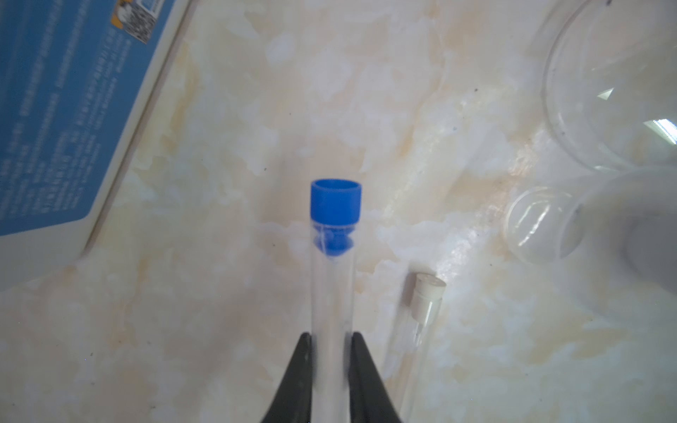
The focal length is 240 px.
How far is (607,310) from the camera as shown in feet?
0.416

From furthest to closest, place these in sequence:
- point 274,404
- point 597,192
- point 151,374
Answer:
point 151,374
point 597,192
point 274,404

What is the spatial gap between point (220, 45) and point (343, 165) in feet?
0.312

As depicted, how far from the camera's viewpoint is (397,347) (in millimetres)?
143

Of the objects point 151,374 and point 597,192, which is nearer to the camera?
point 597,192

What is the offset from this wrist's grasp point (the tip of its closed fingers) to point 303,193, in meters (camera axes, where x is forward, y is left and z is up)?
(0.045, 0.015, 0.060)

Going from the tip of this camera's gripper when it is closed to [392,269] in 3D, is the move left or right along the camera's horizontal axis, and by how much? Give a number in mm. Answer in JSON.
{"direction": "right", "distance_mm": 38}

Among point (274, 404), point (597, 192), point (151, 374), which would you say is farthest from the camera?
point (151, 374)

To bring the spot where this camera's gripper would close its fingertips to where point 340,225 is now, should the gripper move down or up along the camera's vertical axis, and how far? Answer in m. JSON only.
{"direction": "up", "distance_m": 0.047}

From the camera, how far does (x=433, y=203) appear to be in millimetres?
131

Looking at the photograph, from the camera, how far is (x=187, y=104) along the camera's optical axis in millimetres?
141

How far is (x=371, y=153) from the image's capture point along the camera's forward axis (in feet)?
0.433

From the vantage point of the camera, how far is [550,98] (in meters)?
0.118

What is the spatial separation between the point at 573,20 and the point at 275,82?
0.150 m

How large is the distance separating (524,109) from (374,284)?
0.117m

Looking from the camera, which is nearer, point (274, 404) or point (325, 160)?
point (274, 404)

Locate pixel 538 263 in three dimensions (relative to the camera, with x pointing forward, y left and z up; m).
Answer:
(0.128, -0.113, -0.026)

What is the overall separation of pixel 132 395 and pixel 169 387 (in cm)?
3.2

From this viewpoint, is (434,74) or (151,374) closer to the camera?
(434,74)

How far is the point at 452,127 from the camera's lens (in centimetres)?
12.5

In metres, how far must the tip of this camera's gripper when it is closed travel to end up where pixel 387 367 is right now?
0.074

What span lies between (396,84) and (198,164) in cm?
12.3

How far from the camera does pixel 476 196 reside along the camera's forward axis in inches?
5.04

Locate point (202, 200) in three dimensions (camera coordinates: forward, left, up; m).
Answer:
(0.148, 0.079, 0.006)

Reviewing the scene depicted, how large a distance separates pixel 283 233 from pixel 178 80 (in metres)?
0.105

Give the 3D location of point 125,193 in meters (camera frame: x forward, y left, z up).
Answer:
(0.153, 0.132, 0.011)

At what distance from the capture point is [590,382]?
0.132 m
